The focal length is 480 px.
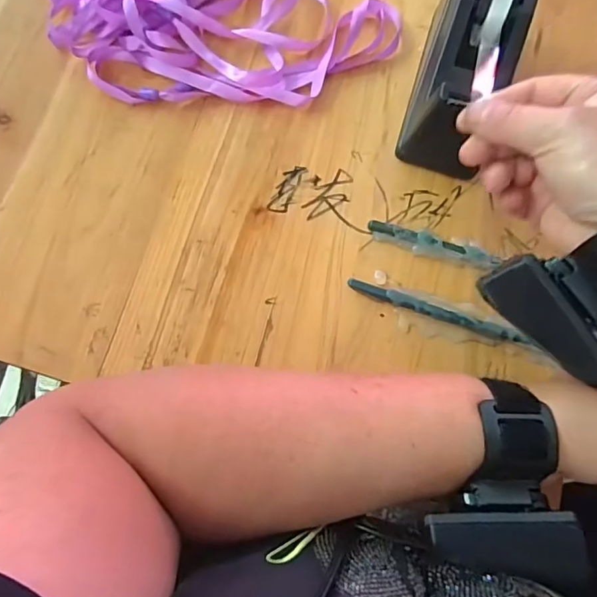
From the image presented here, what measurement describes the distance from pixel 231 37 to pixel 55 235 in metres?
0.210

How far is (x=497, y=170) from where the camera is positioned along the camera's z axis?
0.279 meters

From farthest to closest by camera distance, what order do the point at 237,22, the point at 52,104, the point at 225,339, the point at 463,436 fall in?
the point at 237,22 > the point at 52,104 > the point at 225,339 > the point at 463,436

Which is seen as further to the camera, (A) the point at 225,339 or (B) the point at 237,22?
(B) the point at 237,22

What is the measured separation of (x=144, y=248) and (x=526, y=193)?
0.244 m

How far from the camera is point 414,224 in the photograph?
35.7 centimetres

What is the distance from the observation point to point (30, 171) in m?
0.340

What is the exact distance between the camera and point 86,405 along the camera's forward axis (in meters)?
0.227

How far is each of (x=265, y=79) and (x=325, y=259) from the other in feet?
0.502

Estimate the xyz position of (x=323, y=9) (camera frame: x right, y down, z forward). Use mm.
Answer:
(20, -240, 400)

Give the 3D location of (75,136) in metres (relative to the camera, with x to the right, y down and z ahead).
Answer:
(-0.169, -0.123, 0.351)

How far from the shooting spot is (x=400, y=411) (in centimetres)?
24.5

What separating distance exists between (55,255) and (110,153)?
88mm

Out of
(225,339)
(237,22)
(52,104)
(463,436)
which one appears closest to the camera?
(463,436)

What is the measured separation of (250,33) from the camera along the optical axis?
38.2cm

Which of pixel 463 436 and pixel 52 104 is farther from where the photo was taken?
pixel 52 104

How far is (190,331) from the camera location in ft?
1.045

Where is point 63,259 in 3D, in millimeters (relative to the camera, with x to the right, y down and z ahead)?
(-163, -28, 321)

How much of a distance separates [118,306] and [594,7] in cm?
46.9

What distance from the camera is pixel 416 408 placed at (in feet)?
0.810

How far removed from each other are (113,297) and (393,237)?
0.653ft

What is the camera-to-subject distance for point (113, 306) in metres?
0.318

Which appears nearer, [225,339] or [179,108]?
[225,339]
